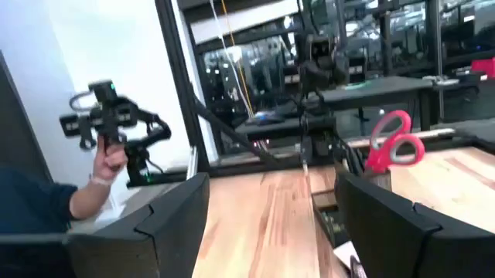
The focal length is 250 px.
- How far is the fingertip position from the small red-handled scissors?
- 32.4 cm
